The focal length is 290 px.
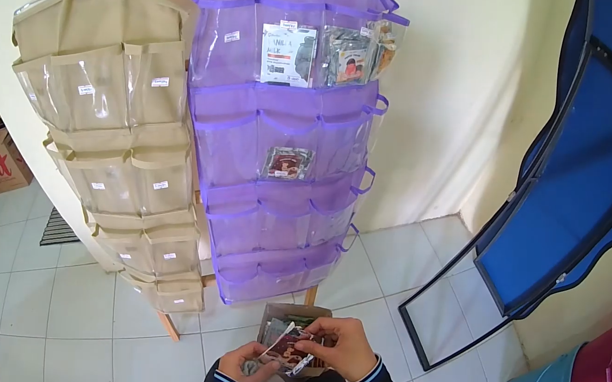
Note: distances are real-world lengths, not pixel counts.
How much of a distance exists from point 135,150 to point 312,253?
43.3 cm

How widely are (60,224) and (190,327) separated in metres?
0.80

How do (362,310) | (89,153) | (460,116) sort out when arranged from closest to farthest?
1. (89,153)
2. (460,116)
3. (362,310)

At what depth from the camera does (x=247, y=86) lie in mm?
394

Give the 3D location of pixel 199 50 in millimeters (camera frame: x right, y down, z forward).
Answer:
(-138, -198, 338)

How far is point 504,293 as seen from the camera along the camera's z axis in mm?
1074

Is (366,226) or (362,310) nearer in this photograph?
(362,310)

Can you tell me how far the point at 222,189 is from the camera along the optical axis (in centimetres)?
48.0

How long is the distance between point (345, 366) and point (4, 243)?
1.52m

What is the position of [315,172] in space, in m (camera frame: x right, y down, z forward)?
(0.016, -0.032, 0.485)

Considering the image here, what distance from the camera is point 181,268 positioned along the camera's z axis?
509mm

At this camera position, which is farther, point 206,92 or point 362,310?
point 362,310

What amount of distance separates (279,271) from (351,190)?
0.24m

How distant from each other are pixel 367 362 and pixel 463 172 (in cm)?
93.2

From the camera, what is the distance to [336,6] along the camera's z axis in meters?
0.32

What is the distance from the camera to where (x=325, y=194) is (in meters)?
0.55

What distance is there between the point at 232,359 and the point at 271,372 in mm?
54

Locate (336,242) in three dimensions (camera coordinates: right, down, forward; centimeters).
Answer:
(7.4, 12.1, 66.7)

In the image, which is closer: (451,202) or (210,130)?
(210,130)

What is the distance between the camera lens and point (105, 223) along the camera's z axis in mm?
406

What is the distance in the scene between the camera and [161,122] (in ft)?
1.13

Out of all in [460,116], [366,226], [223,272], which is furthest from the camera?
[366,226]

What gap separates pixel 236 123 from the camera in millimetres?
399
